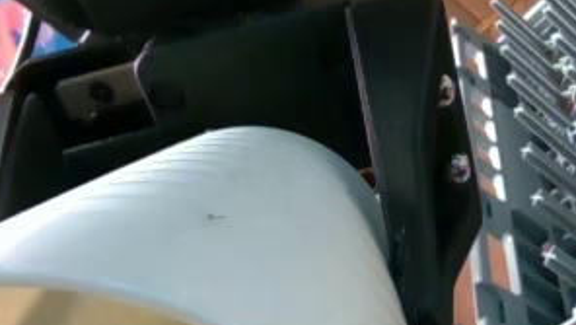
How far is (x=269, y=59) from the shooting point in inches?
5.69

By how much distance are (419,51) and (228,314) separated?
7.4 cm

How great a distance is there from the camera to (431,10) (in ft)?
0.41

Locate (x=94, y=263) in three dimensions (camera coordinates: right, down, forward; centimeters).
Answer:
(-1.9, 1.0, 6.7)

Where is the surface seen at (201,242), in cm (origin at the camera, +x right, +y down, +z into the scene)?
(-1.0, 0.9, 7.7)

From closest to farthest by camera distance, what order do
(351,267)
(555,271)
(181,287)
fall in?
(181,287)
(351,267)
(555,271)

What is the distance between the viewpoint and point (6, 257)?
6.9cm

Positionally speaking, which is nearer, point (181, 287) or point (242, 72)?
point (181, 287)

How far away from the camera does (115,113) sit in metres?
0.17

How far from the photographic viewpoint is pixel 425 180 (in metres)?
0.11

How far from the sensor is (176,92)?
5.91 inches

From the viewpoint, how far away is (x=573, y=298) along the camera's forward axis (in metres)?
0.41

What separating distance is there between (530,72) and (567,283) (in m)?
0.22

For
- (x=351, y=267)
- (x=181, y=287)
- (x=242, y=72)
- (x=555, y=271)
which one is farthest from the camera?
(x=555, y=271)

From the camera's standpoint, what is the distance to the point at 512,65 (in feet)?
1.86

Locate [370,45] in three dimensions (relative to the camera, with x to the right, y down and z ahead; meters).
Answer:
(0.017, -0.023, 0.125)

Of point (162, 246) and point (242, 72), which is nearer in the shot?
point (162, 246)

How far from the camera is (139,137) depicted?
0.527 ft

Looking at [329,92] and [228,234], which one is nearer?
[228,234]

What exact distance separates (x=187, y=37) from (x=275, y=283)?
8.4 centimetres

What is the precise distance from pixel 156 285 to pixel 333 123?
0.303 feet

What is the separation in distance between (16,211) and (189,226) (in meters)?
0.07
